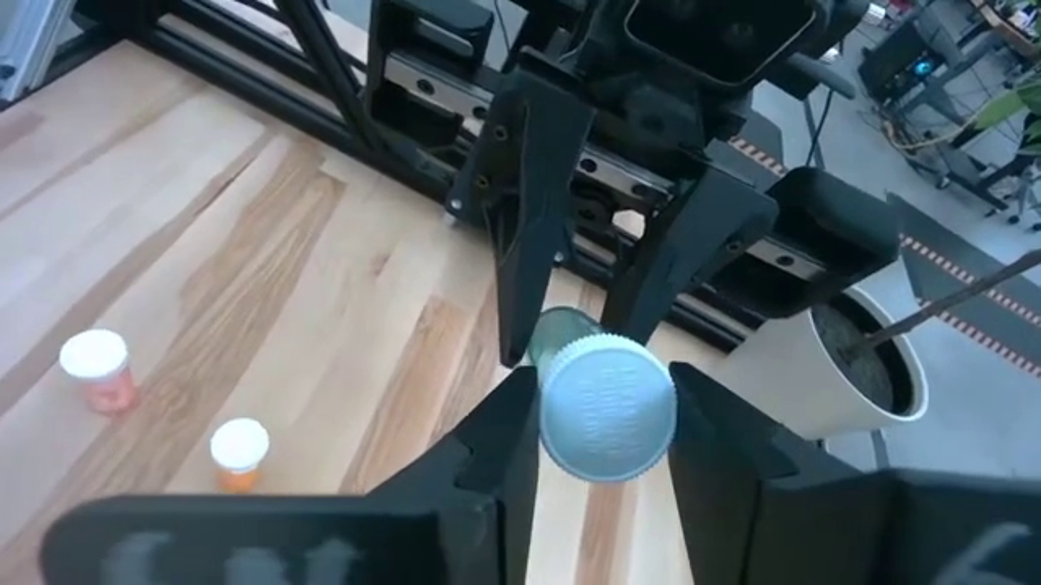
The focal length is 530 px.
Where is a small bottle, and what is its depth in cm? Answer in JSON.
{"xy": [95, 356], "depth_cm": 25.8}
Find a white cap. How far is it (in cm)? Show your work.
Pixel: (609, 390)
Edges: (608, 333), (608, 480)
Apparent span = 480 − 333 = 147 px
True span ≈ 2.6 cm
Distance = focal length × true span / apparent span = 530 × 2.6 / 147 = 9.4 cm
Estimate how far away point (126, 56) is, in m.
0.429
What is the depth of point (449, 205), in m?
0.469
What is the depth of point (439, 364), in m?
0.411
